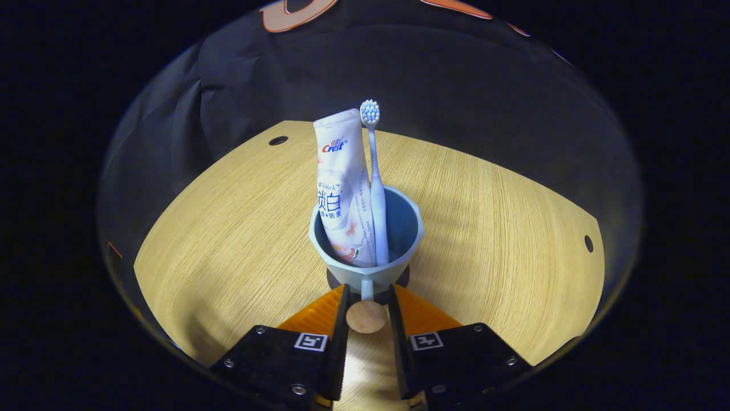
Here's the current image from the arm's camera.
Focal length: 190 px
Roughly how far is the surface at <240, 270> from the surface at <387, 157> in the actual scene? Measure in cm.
Estimated: 35.0 cm.
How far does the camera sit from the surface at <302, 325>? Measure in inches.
Somewhere near 3.2 in.
